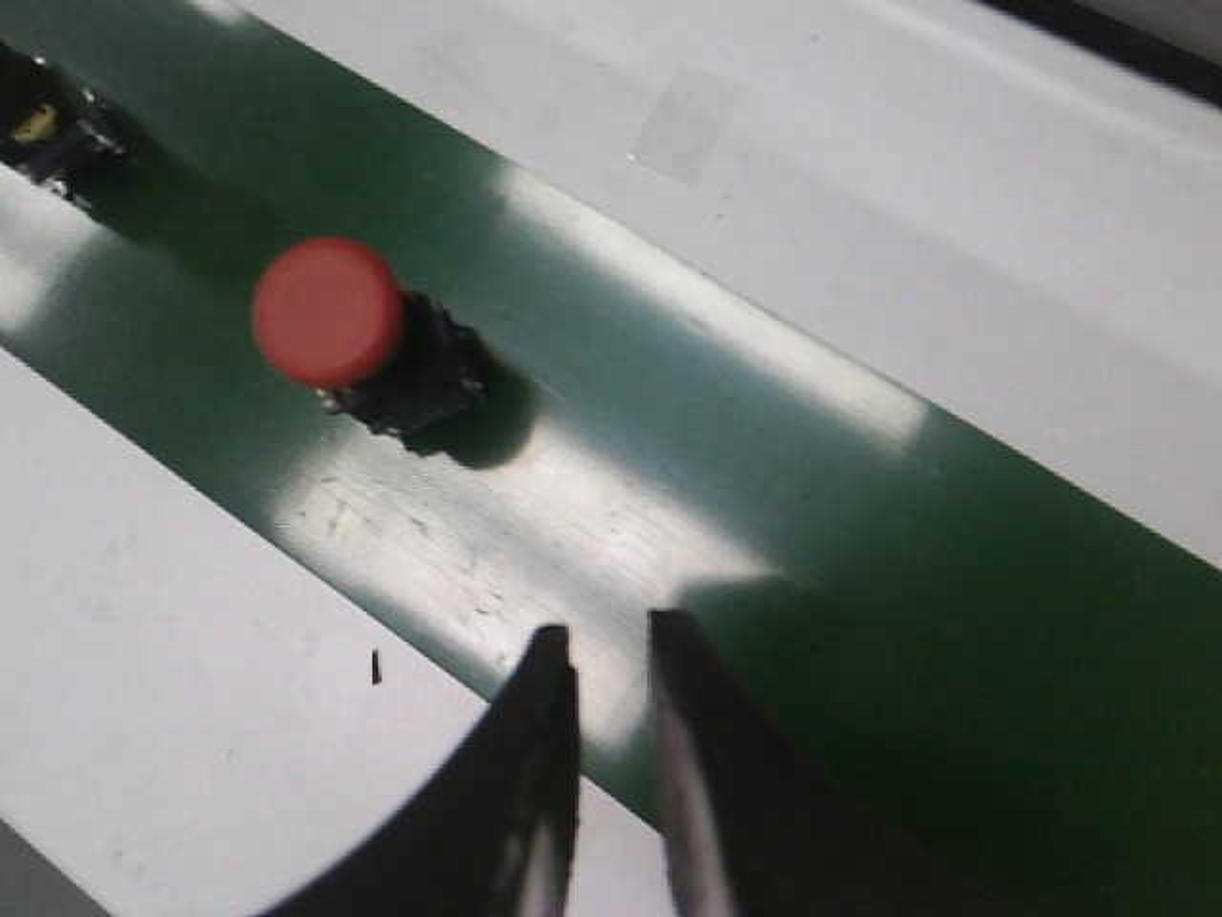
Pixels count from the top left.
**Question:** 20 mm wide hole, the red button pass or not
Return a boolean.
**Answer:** False

